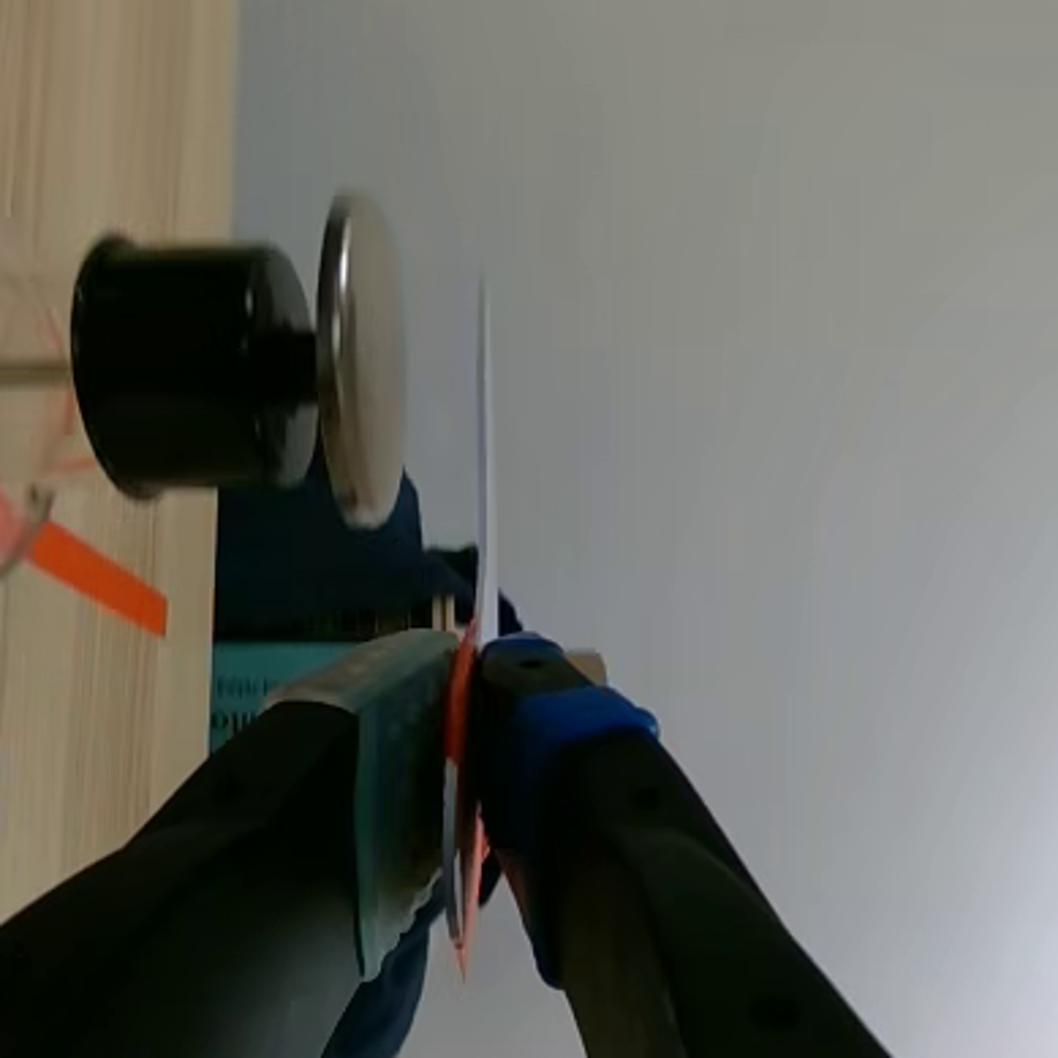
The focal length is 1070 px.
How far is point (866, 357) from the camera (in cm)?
99.3
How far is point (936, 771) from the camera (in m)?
1.256
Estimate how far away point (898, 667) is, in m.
1.175
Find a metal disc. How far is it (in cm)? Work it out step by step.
Position in the image: (363, 360)
Endpoints: (361, 194), (361, 526)
Span in the image = 526 - 194 = 332 px
Actual span ≈ 5.0 cm
Depth = focal length * actual span / span in the image = 1070 * 5.0 / 332 = 16.1 cm
